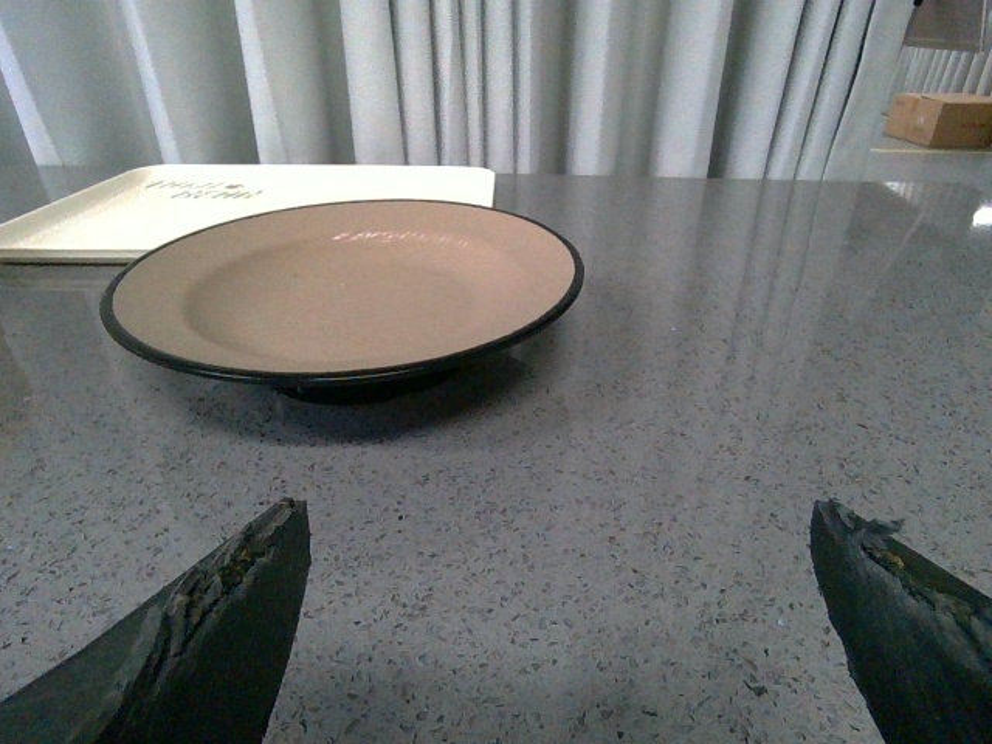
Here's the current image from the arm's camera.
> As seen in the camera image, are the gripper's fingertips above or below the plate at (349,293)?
below
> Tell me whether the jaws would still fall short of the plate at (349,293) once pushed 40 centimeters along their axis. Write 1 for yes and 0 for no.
0
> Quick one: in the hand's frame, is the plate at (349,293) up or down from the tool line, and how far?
6.4 centimeters down
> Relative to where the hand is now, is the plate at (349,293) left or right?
left
